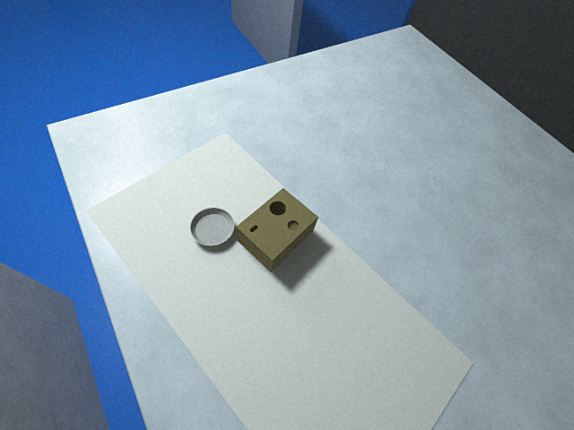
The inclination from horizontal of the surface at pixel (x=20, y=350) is 90 deg.
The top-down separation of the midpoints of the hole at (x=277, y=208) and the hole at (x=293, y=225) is 3.4 cm.
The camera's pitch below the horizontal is 60 deg.
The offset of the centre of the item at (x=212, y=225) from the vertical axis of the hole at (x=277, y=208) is 9.4 cm.
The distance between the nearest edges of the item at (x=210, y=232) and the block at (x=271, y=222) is 0.9 cm.
